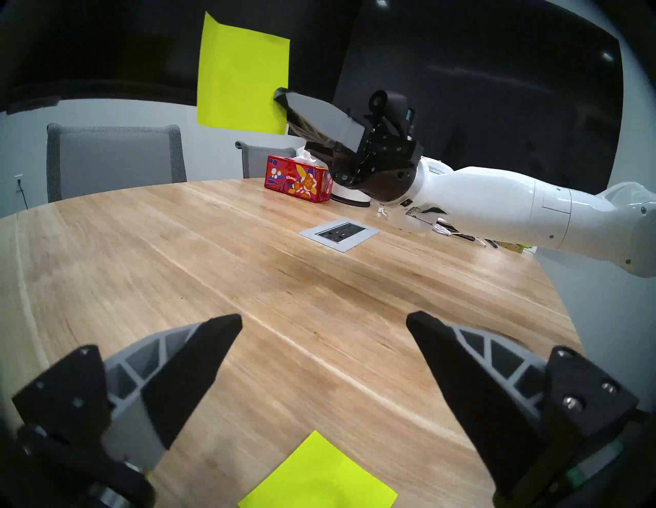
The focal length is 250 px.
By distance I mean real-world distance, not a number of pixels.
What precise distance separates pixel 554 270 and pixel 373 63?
1362 millimetres

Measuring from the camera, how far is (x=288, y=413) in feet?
0.631

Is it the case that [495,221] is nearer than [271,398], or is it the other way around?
[271,398]

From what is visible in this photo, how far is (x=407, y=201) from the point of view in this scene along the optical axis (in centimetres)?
30.1

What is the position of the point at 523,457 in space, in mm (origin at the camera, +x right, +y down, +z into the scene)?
(45, 47, 43)

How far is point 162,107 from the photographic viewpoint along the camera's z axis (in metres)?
1.956

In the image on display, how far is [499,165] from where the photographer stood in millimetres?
1008

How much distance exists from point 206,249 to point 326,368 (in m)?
0.286

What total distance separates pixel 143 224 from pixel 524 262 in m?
1.075

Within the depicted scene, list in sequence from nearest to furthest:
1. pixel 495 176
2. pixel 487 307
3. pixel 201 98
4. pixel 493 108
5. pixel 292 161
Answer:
pixel 201 98
pixel 495 176
pixel 487 307
pixel 292 161
pixel 493 108

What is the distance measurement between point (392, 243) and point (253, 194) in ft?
1.546

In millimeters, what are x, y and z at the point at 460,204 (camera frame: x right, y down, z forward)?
(165, -59, 296)

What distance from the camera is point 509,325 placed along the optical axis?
1.267 ft

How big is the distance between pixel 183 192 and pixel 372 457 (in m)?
0.746

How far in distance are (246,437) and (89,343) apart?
0.577ft

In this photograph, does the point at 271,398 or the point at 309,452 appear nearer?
the point at 309,452

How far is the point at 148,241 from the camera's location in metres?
0.389

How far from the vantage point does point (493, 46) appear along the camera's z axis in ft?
2.809

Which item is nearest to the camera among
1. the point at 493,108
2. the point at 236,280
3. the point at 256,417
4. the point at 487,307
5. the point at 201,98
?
the point at 201,98

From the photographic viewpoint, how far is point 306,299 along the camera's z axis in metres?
0.342

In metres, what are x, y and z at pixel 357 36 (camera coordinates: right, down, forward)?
(0.160, -1.096, 1.122)

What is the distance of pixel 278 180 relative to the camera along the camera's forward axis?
893 mm
